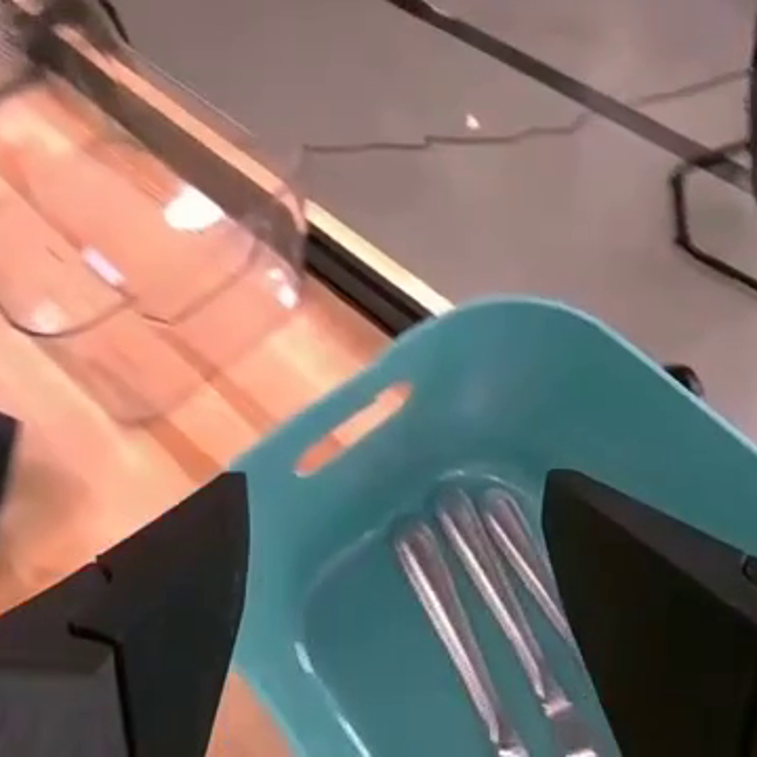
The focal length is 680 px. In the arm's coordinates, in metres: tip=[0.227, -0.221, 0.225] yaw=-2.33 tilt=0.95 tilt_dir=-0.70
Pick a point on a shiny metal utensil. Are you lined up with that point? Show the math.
Shiny metal utensil: at (421, 558)
Going straight down, the gripper lands at: (411, 711)
Gap right in the picture ~ 0.009 m
Gap up in the picture ~ 0.069 m
Picture right, in the arm's axes = (cos(yaw), sin(yaw)) = (cos(-2.33), sin(-2.33)) = (-0.688, -0.725)
Picture up, in the arm's axes = (-sin(yaw), cos(yaw)) = (0.725, -0.688)
Move = gap right * picture right + gap up * picture up = 0.009 * (-0.688, -0.725) + 0.069 * (0.725, -0.688) = (0.044, -0.054) m
New position = tip + move = (0.227, -0.221) + (0.044, -0.054) = (0.271, -0.275) m
Distance to move = sqrt(0.044**2 + (-0.054)**2) = 0.070 m
Lined up (within 0.02 m)? 0.070 >= 0.02, so no
